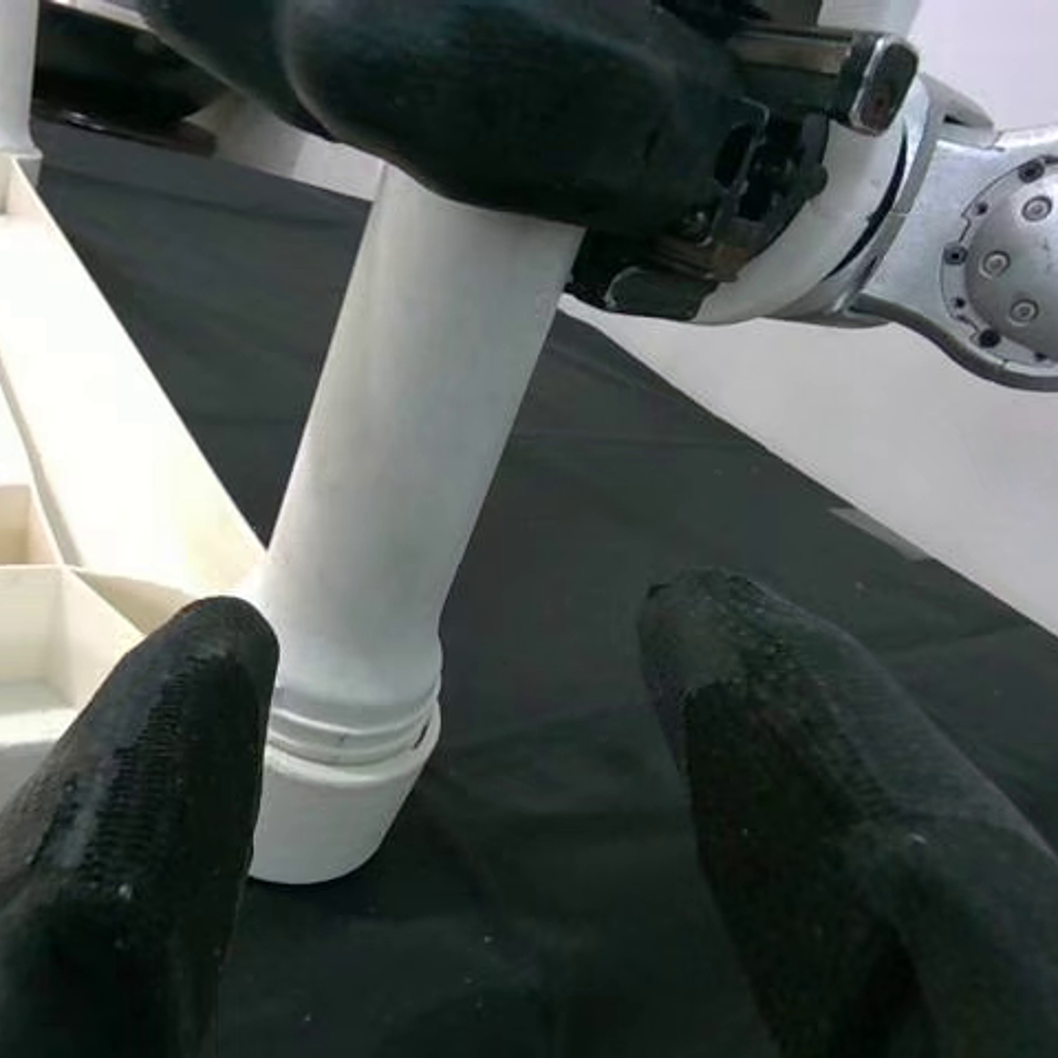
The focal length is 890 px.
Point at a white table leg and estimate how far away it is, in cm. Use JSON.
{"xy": [455, 285], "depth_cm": 15.0}
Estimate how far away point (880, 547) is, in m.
0.583
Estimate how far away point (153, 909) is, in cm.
6.1
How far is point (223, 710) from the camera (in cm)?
7.9
